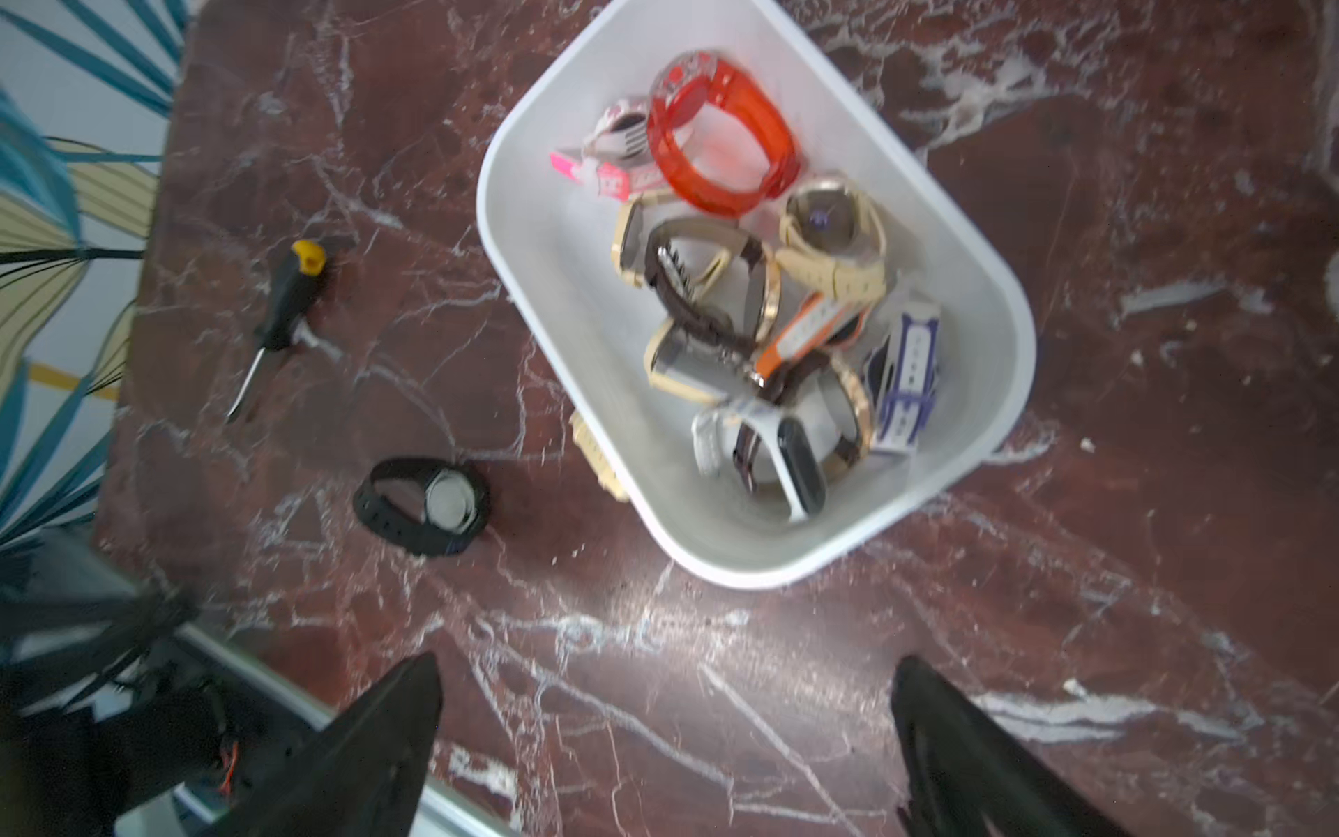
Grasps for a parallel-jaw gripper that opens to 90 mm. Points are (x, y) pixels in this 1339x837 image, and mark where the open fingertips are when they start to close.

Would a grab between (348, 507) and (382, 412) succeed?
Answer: No

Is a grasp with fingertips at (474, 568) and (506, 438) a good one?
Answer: No

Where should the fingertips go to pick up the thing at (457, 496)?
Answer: [[403, 576], [441, 452]]

